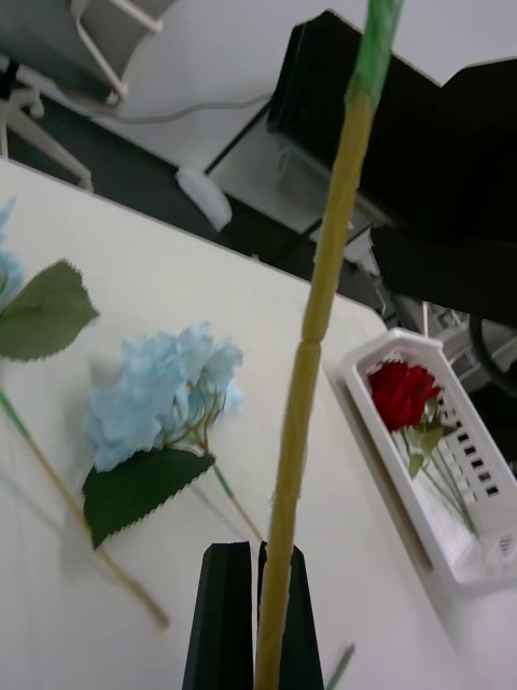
Compute the depth of the point at <233, 381> in camera coordinates. Round it. -> 48 cm or so.
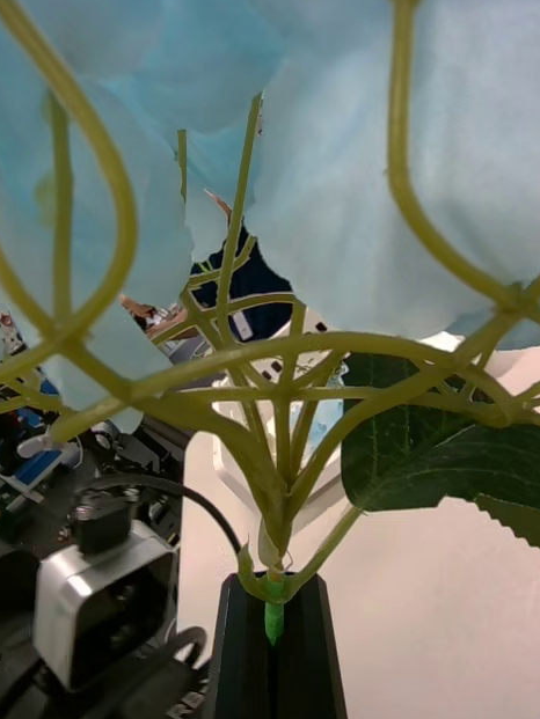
Compute the depth of the point at <155, 620> in camera coordinates. Round it. -> 18 cm or so.
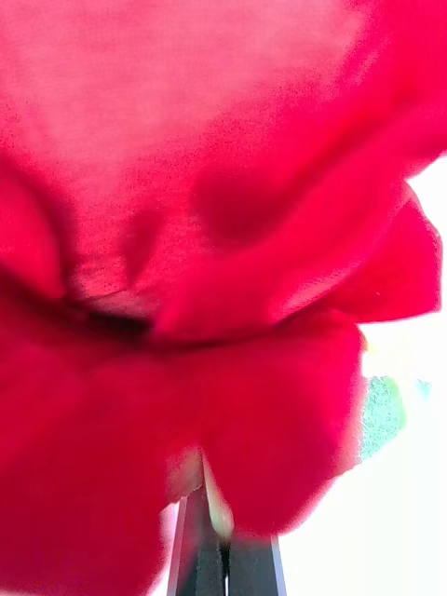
Compute the depth of the point at <401, 540> in camera coordinates. Round it. -> 11 cm or so.
